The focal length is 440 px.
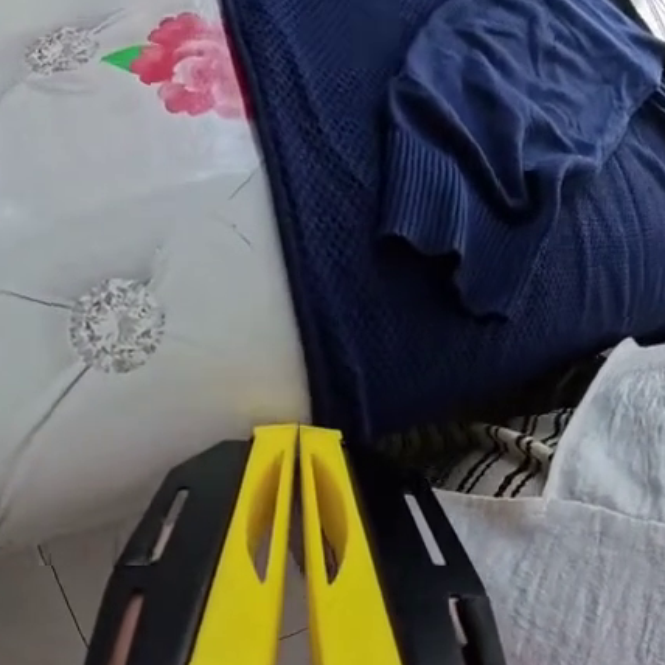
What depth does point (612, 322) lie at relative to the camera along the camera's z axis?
0.281 m

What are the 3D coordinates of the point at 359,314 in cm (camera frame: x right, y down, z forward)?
(1.2, -0.8, 18.7)

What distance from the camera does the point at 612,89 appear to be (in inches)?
12.49

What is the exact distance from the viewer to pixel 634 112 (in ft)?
1.099

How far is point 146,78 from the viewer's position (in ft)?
0.591

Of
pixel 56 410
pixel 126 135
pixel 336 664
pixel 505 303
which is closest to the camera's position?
pixel 336 664

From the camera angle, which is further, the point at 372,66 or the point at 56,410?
the point at 372,66

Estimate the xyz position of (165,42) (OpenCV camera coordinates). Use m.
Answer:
(-0.079, -0.149, 0.188)

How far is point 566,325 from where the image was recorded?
0.822 ft

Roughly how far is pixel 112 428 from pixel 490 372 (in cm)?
18.4

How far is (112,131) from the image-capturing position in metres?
0.168

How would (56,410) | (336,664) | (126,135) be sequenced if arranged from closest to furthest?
(336,664) → (56,410) → (126,135)

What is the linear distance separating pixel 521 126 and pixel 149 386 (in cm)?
24.0

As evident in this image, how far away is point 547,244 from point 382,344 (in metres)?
0.128

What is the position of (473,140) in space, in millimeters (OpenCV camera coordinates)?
(72, -101, 215)

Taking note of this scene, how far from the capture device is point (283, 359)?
6.93 inches

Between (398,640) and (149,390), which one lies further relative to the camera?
(149,390)

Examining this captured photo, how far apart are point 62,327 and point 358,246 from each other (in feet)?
0.404

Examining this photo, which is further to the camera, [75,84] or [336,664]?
[75,84]

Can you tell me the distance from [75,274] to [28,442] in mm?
66

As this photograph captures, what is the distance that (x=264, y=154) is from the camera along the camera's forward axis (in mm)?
186

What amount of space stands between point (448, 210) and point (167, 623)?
19.5cm

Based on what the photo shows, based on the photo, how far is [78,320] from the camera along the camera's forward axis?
0.147 m
